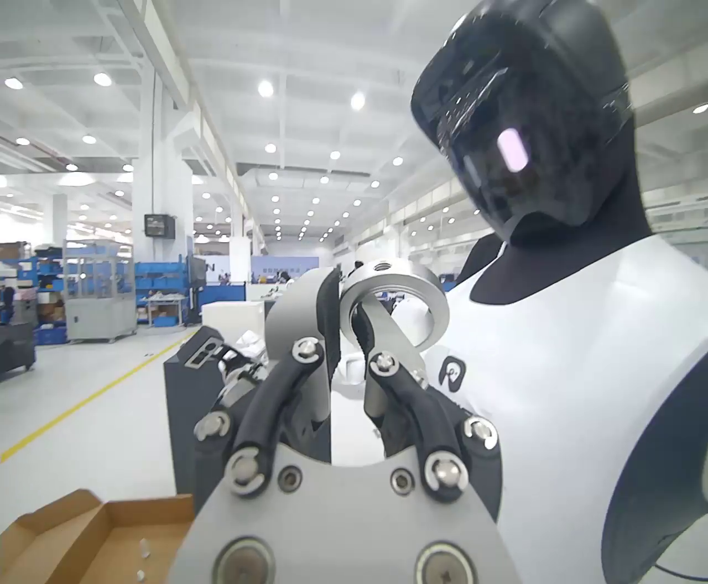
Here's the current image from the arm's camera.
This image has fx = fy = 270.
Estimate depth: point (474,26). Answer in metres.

Point (474,26) sits about 0.19 meters away.

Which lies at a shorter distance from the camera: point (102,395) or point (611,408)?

The nearer one is point (611,408).

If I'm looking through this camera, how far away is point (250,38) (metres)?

That's 3.86 meters.

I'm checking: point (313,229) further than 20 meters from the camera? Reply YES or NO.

NO.

